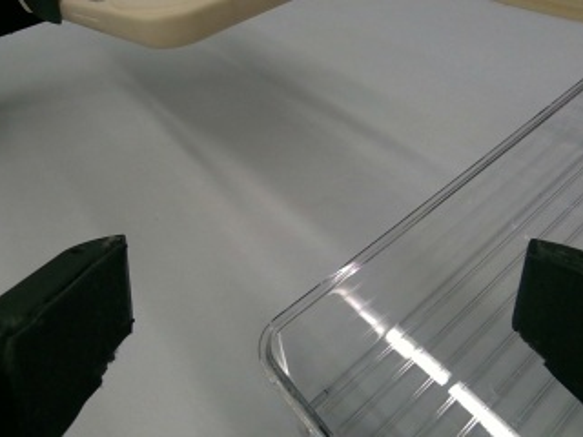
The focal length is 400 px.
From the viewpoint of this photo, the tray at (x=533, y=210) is 210 millimeters away.
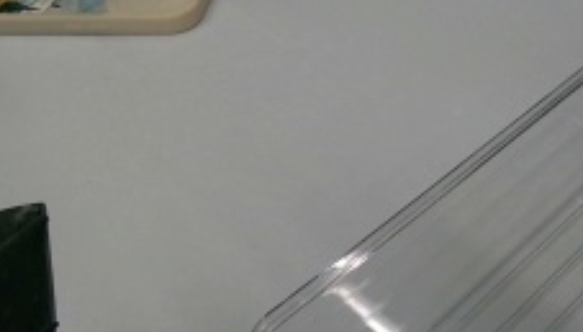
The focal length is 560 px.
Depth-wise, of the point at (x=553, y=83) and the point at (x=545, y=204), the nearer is the point at (x=545, y=204).
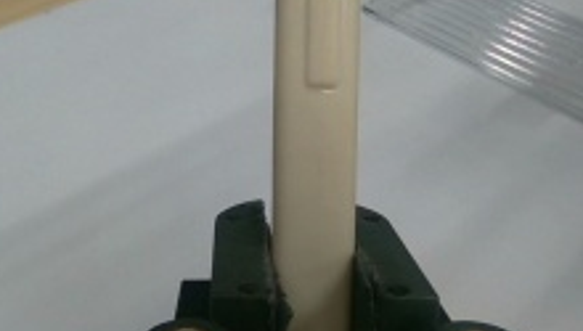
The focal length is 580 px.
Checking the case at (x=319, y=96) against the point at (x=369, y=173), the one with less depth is the case at (x=319, y=96).
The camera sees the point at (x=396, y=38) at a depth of 356 millimeters.
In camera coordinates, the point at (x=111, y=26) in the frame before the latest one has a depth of 315 millimeters.
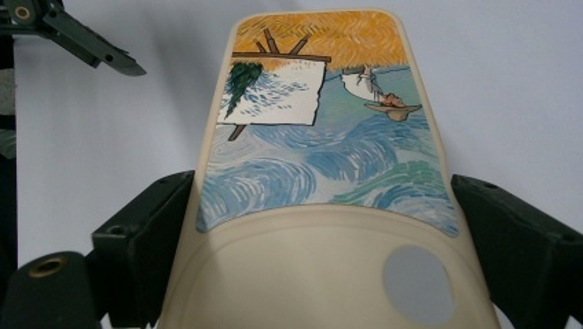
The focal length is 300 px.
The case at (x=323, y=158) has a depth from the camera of 81 millimeters.
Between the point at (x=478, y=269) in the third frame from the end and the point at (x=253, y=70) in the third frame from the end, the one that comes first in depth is the point at (x=478, y=269) in the third frame from the end.
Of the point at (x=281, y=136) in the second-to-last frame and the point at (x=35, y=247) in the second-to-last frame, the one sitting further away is the point at (x=35, y=247) in the second-to-last frame.
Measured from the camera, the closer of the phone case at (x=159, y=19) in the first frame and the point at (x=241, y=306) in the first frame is the phone case at (x=159, y=19) in the first frame.
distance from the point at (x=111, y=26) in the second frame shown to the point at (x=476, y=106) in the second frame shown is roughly 202 millimeters
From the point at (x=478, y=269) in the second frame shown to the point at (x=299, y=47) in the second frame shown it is 147 millimeters.
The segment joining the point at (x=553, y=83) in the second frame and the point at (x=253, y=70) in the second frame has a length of 138 millimeters.
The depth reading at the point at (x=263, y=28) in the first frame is 384 millimeters.
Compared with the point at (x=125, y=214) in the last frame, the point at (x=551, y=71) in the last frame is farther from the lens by 152 millimeters.
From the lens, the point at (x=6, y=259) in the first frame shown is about 239 millimeters away.
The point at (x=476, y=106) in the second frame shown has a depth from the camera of 247 millimeters.
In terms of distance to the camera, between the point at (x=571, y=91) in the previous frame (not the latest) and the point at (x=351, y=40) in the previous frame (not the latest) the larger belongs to the point at (x=571, y=91) in the previous frame (not the latest).
